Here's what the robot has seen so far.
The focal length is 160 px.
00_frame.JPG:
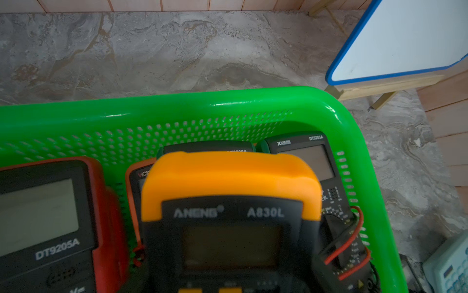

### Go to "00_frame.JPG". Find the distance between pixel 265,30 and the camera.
0.289 meters.

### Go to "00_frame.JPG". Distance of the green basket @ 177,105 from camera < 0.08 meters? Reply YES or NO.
NO.

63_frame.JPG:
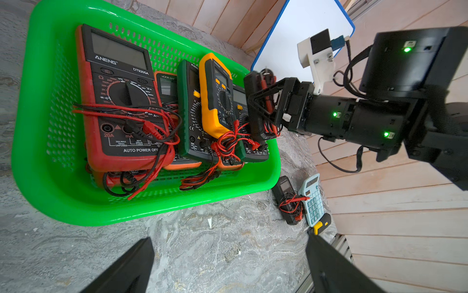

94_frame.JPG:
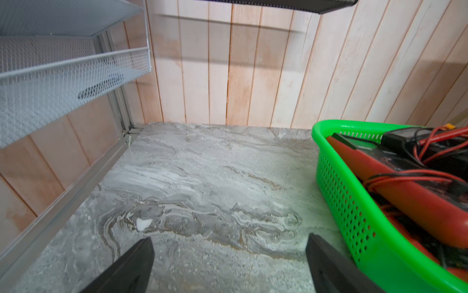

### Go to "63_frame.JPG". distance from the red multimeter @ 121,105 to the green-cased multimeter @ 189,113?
0.094 meters.

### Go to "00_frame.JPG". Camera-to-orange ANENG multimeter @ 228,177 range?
0.055 meters.

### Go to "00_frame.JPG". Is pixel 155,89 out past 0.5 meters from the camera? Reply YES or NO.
NO.

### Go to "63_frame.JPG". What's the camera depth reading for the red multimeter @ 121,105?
0.188 meters.

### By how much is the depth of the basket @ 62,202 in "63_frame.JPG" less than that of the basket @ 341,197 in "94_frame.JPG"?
0.065 meters.

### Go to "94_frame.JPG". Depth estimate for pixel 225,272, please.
0.183 meters.

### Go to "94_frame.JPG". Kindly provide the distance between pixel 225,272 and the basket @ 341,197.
0.166 meters.

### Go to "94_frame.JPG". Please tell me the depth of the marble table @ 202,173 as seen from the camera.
0.307 meters.

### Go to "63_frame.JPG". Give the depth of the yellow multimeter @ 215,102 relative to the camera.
0.253 meters.

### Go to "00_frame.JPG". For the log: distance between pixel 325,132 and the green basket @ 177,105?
0.156 meters.

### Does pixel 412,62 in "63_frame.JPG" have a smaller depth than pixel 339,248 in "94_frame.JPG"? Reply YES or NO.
YES.

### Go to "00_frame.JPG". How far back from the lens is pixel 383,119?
0.340 meters.

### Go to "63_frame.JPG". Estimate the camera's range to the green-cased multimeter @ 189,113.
0.259 meters.

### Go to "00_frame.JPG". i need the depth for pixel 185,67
0.235 meters.

